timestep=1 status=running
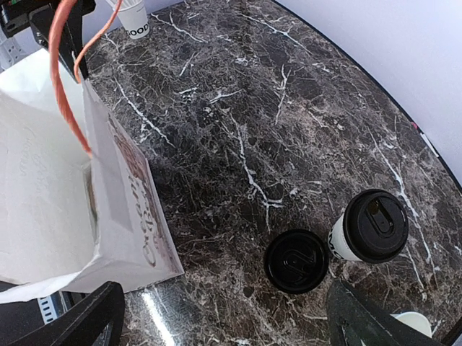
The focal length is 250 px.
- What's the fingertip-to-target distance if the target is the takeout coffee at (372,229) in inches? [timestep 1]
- 8.4 in
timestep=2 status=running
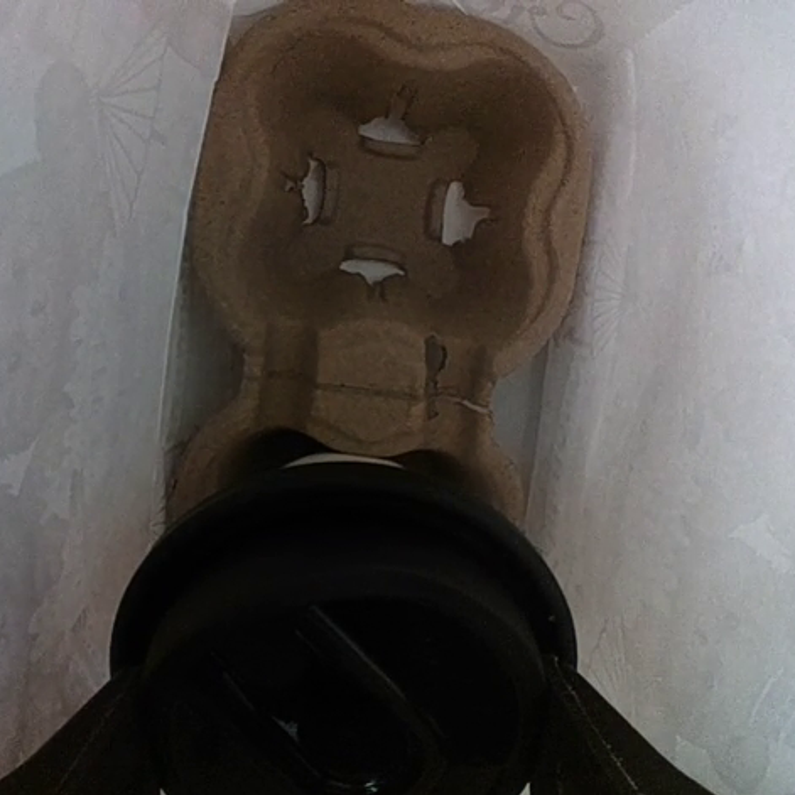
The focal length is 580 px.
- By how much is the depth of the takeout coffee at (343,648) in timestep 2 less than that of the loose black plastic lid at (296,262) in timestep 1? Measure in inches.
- 9.7 in
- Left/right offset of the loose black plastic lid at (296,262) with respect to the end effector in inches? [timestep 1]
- 3.9 in to the right
